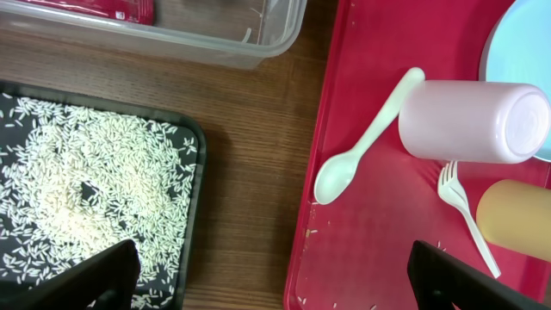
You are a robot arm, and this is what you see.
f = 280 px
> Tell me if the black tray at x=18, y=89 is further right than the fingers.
No
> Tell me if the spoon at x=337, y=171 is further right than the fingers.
Yes
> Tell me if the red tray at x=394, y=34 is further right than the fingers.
Yes
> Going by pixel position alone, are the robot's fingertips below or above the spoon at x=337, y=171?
The robot's fingertips appear below the spoon at x=337, y=171 in the photo.
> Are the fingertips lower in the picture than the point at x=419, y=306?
No.
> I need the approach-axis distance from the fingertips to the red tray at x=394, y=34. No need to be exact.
22 centimetres more.
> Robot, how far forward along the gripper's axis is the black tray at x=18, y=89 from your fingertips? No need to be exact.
Estimated 14 centimetres.
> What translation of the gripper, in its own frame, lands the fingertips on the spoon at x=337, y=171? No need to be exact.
Go 6 centimetres to the right, 6 centimetres down and 16 centimetres forward.
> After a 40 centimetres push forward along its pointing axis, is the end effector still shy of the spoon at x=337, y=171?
No
